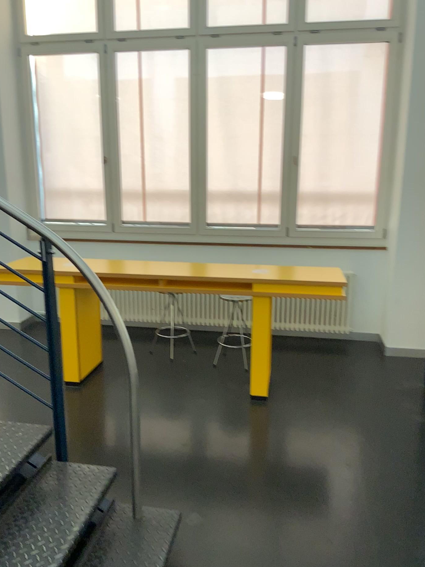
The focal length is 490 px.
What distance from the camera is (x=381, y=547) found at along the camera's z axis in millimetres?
2135

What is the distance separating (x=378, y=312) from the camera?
4.65 meters

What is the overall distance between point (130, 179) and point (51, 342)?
3086 mm

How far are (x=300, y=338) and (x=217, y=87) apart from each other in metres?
2.50

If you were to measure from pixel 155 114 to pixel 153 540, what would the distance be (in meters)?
3.93

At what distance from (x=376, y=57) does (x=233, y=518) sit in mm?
3920

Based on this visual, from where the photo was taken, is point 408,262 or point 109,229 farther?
point 109,229

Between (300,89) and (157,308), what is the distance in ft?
8.10

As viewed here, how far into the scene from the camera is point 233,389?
12.0 ft

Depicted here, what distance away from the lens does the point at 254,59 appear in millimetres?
4511

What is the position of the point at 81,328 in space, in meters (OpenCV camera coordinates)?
(-1.04, 0.36, 3.89)

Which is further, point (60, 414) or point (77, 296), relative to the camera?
point (77, 296)

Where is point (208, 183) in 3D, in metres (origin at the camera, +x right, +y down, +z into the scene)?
(-0.04, -0.98, 4.81)

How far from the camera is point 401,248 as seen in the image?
4.14 m

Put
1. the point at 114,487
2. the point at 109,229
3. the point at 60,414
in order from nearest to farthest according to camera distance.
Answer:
the point at 60,414
the point at 114,487
the point at 109,229

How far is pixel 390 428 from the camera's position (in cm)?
311

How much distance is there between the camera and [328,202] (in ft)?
15.4

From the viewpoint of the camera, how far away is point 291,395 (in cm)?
356

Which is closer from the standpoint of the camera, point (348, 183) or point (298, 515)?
point (298, 515)

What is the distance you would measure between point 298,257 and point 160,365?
66.8 inches

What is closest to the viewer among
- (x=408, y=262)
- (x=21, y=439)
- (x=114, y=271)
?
(x=21, y=439)

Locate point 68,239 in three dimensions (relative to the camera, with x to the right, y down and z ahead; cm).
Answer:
(-143, -44, 484)

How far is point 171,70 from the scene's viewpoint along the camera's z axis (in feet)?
15.2
